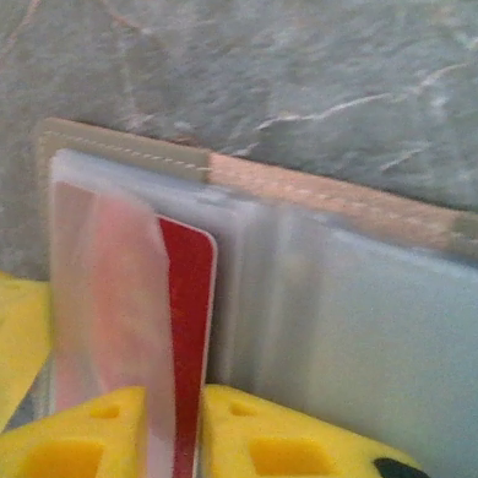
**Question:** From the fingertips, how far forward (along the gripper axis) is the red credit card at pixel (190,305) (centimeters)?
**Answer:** 1.2

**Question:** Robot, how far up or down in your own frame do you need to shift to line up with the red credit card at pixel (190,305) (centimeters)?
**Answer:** up: 1.6

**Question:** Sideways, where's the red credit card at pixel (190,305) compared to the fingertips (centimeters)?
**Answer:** right: 0.3

